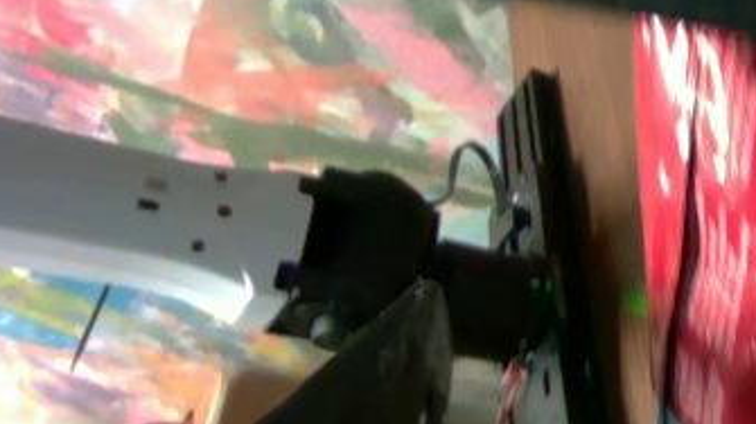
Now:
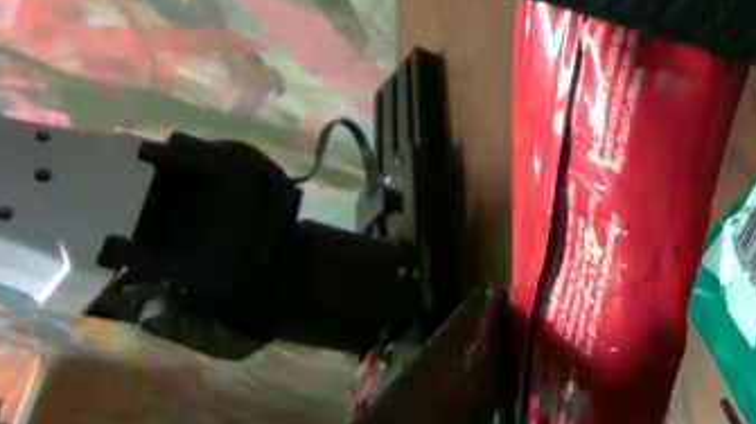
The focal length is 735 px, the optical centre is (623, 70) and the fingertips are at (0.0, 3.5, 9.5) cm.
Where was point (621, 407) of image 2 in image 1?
out of view
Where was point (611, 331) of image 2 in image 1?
[749, 331]
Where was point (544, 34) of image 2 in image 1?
[661, 52]
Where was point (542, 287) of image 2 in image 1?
[680, 292]
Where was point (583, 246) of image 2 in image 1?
[717, 250]
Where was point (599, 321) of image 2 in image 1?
[737, 323]
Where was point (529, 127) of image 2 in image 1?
[653, 139]
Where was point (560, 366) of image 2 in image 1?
[702, 368]
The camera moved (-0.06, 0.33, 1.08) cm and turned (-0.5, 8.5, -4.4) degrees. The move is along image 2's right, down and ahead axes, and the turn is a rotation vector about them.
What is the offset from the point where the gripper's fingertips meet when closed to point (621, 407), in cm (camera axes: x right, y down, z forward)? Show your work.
Same point in image 1: out of view, so can't triangulate
Estimated depth ≈ 7.6 cm
Right of the camera = (x - centre x) * depth / focal length = (621 - 623) * 7.6 / 735 = 0.0 cm
Down from the camera = (y - centre y) * depth / focal length = (407 - 70) * 7.6 / 735 = 3.5 cm
Offset = (right, down, depth) - fingertips = (0.0, 3.5, 7.6) - (0.0, 3.5, 9.5) = (0.0, 0.0, -1.9) cm
Is that point where the fingertips would close? yes
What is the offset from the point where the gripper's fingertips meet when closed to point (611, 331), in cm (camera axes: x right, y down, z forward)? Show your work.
Same point in image 1: (749, 331)
Lens distortion: small
Corrected for the turn = (749, 331) rotated by (0.5, -8.5, 4.4) degrees = (619, 325)
Shift in x = 619 - 611 = 8 px, too small to triangulate
Estimated depth ≈ 7.5 cm
Right of the camera = (x - centre x) * depth / focal length = (611 - 623) * 7.5 / 735 = -0.1 cm
Down from the camera = (y - centre y) * depth / focal length = (331 - 70) * 7.5 / 735 = 2.7 cm
Offset = (right, down, depth) - fingertips = (-0.1, 2.7, 7.5) - (0.0, 3.5, 9.5) = (-0.1, -0.8, -2.0) cm
Is that point where the fingertips would close? maybe
